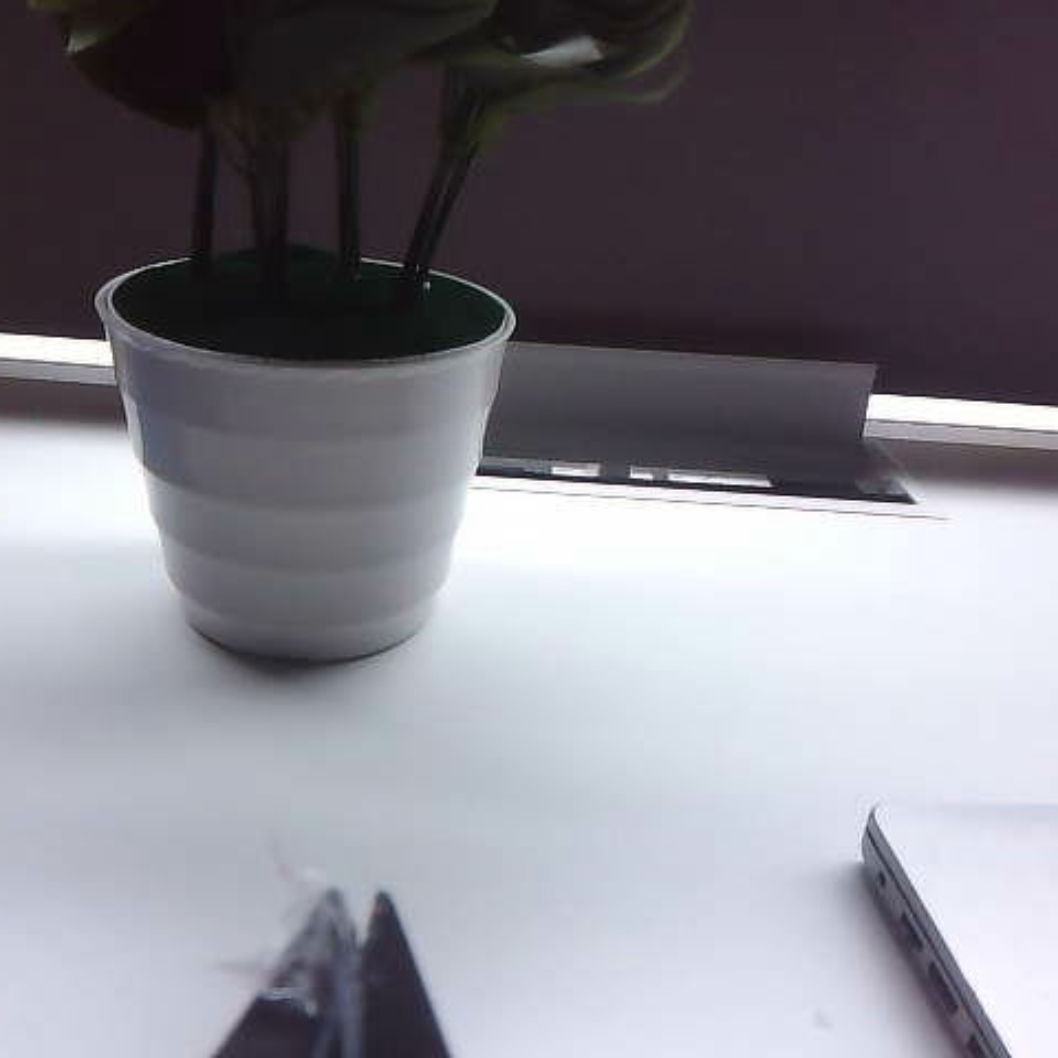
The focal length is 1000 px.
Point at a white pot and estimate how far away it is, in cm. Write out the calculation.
Pixel: (307, 483)
Edges: (143, 464), (473, 471)
Size in pixels = sqrt((473 - 143)**2 + (471 - 464)**2) = 330 px
True size ~ 12.5 cm
Depth = focal length * true size / size in pixels = 1000 * 12.5 / 330 = 37.9 cm
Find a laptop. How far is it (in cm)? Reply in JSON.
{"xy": [1008, 902], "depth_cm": 28.5}
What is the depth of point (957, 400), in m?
0.699
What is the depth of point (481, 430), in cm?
38.9
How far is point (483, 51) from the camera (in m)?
0.283
